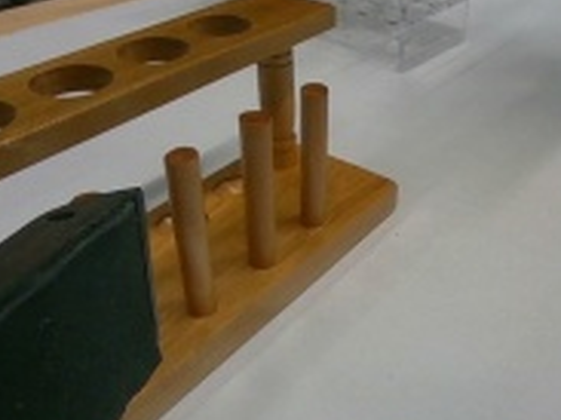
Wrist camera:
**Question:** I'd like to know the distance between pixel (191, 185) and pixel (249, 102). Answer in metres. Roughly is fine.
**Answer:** 0.19

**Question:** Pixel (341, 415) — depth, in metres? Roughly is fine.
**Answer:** 0.21

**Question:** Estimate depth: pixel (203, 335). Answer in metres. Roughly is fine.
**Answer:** 0.22

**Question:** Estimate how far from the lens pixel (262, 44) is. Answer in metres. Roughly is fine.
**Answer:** 0.24

